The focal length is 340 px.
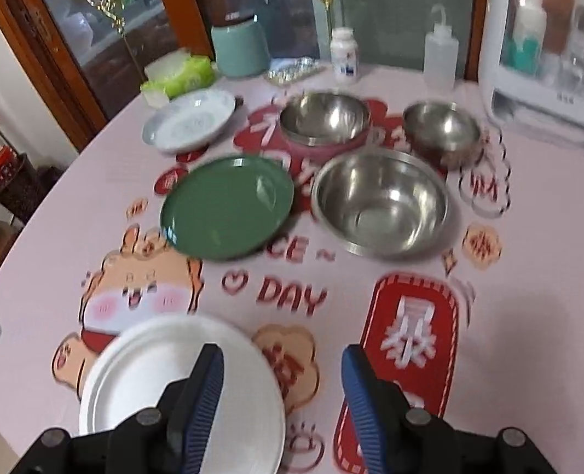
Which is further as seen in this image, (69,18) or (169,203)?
(69,18)

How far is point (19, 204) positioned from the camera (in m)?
1.140

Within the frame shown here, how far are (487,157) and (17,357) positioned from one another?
0.761 metres

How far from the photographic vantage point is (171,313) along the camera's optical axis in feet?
1.164

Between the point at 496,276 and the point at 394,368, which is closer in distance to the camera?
the point at 394,368

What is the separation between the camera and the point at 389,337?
1.004 ft

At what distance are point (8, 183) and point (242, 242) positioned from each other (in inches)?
52.42

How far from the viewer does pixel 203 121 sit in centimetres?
56.4

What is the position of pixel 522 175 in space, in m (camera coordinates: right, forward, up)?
(0.338, 0.402, 0.097)

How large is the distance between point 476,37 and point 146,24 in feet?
2.766

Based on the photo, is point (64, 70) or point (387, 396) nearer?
point (387, 396)

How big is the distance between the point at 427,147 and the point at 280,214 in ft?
0.677

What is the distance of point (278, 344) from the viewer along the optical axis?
12.55 inches

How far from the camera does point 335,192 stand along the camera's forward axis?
0.383 m

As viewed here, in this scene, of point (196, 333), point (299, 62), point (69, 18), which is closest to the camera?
point (196, 333)

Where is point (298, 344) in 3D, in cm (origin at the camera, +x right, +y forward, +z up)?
(0.7, 31.6, -10.5)

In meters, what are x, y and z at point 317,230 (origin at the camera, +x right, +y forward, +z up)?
(0.030, 0.393, 0.007)

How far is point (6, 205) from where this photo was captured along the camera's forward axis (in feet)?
3.622

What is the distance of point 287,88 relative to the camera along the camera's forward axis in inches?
23.77

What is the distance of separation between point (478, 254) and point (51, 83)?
1460mm

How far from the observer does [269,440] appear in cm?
24.8

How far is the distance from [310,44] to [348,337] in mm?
649

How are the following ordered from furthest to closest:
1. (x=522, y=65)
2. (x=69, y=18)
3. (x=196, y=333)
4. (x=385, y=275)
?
1. (x=69, y=18)
2. (x=522, y=65)
3. (x=385, y=275)
4. (x=196, y=333)
